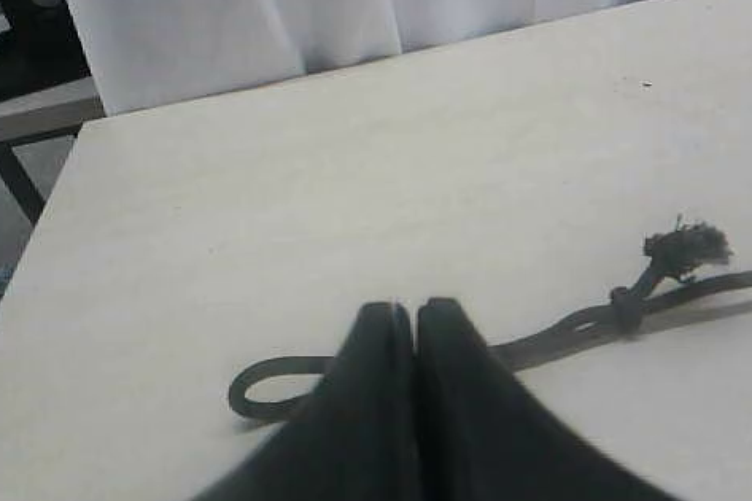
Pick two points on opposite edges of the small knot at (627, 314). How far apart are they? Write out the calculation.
Real size ≈ 2.2 cm
Endpoints: (627, 288), (627, 333)
Size in pixels = 333 - 288 = 45 px
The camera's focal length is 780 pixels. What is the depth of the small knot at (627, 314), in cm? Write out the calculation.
Distance = focal length · real size / size in pixels = 780 · 2.2 / 45 = 38.1 cm
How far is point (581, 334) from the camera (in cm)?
37.2
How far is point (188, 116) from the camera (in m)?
0.664
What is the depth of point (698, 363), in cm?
34.6
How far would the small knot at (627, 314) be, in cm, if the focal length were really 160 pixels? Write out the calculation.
Distance = focal length · real size / size in pixels = 160 · 2.2 / 45 = 7.8 cm
